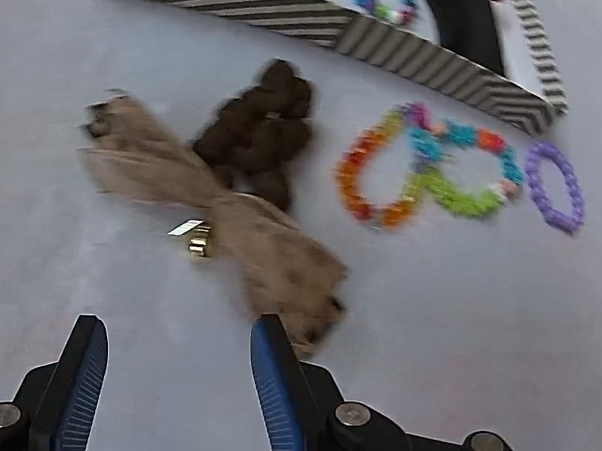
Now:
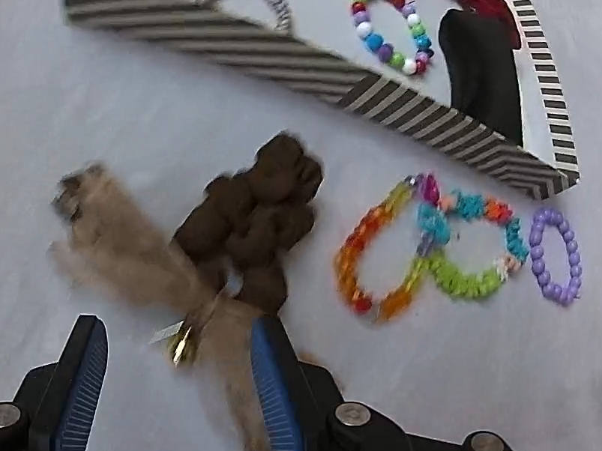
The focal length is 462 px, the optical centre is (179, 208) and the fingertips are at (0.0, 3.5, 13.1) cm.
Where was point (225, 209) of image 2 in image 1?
[232, 126]
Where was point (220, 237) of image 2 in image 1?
[228, 146]
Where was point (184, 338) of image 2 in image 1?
[204, 237]
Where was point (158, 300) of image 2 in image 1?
[177, 200]
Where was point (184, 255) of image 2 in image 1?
[199, 159]
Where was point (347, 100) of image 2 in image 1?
[338, 42]
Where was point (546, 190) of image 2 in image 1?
[536, 123]
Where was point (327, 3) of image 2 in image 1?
out of view
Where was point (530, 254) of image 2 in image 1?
[527, 181]
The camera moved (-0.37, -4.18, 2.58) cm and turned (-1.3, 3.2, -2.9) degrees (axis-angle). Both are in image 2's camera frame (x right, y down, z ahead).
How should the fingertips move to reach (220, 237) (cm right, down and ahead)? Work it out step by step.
In image 1: (228, 146)
Lens distortion: small
Without the rotation = (228, 146) rotated by (1.3, -3.2, 2.9) degrees = (205, 138)
Parallax in y = 138 - 237 = -99 px
Pixels from centre = 138 - 208 = -70 px
Depth = (focal length * move down - pixels from centre * move ahead) / parallax = (462 * (-4.18) - (-70) * 2.58) / (-99) = (-1931.16 - (-180.6)) / (-99) = -1750.56 / (-99) = 17.7 cm
Right of the camera = (x - centre x) * depth / focal length = (220 - 179) * 17.7 / 462 = 1.6 cm
Down from the camera = (y - centre y) * depth / focal length = (237 - 208) * 17.7 / 462 = 1.1 cm
Offset = (right, down, depth) - fingertips = (1.6, 1.1, 17.7) - (0.0, 3.5, 13.1) = (1.6, -2.4, 4.6) cm
Between the fingers? no
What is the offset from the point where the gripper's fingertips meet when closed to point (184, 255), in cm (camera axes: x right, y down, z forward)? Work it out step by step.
In image 1: (199, 159)
Lens distortion: small
Without the rotation = (199, 159) rotated by (1.3, -3.2, 2.9) degrees = (176, 149)
Parallax in y = 149 - 255 = -106 px
Pixels from centre = 149 - 208 = -59 px
Depth = (focal length * move down - pixels from centre * move ahead) / parallax = (462 * (-4.18) - (-59) * 2.58) / (-106) = (-1931.16 - (-152.22)) / (-106) = -1778.94 / (-106) = 16.8 cm
Right of the camera = (x - centre x) * depth / focal length = (184 - 179) * 16.8 / 462 = 0.2 cm
Down from the camera = (y - centre y) * depth / focal length = (255 - 208) * 16.8 / 462 = 1.7 cm
Offset = (right, down, depth) - fingertips = (0.2, 1.7, 16.8) - (0.0, 3.5, 13.1) = (0.2, -1.8, 3.7) cm
Between the fingers? no
